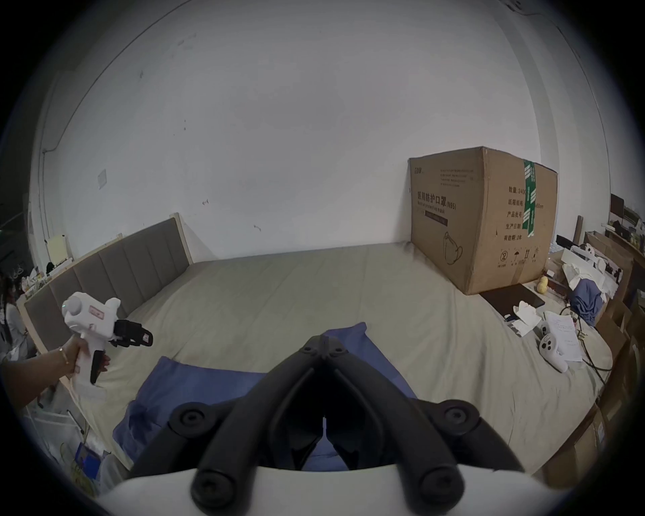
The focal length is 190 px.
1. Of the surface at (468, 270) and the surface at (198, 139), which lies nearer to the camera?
the surface at (468, 270)
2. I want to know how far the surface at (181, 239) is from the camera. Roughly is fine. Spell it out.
one thousand ninety-five millimetres
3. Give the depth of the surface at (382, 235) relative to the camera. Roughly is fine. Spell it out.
one thousand one hundred millimetres
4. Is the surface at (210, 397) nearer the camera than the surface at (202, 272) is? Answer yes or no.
yes
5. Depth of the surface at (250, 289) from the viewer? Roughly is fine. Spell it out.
seven hundred fifty-six millimetres
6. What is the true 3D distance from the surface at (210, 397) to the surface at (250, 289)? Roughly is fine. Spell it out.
four hundred ninety millimetres
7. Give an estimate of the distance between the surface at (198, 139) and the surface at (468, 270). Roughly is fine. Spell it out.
one thousand five hundred forty-three millimetres
